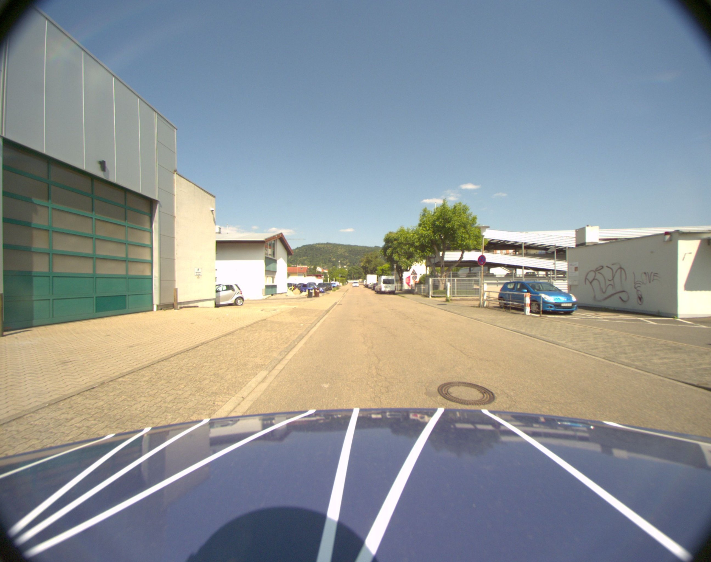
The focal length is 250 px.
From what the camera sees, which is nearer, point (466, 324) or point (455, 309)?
point (466, 324)

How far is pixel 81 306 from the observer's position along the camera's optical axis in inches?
313

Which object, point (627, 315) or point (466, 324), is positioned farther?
point (627, 315)

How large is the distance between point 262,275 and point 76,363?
62.3 ft

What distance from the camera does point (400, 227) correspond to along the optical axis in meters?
28.0

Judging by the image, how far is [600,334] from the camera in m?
7.23

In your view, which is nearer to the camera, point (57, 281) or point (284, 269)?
point (57, 281)

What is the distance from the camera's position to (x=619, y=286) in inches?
463

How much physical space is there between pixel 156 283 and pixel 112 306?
190cm

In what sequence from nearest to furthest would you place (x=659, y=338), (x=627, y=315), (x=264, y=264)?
(x=659, y=338) → (x=627, y=315) → (x=264, y=264)

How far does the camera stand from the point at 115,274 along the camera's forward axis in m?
9.08

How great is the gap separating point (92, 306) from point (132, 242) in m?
2.83

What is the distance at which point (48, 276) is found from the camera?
280 inches

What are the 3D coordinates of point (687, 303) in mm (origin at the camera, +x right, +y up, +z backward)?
(12266, -726, -9272)

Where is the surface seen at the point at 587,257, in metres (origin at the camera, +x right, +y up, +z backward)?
(12.70, 1.44, -13.74)

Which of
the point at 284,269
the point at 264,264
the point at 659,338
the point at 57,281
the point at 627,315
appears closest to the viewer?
the point at 659,338

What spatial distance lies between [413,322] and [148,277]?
1128 cm

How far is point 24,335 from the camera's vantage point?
6436 millimetres

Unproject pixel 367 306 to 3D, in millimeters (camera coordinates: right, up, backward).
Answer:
(742, -1583, -17075)

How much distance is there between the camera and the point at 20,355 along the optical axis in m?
4.95

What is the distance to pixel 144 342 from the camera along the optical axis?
6.31 meters

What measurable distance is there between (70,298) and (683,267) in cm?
2099

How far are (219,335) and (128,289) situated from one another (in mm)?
5366
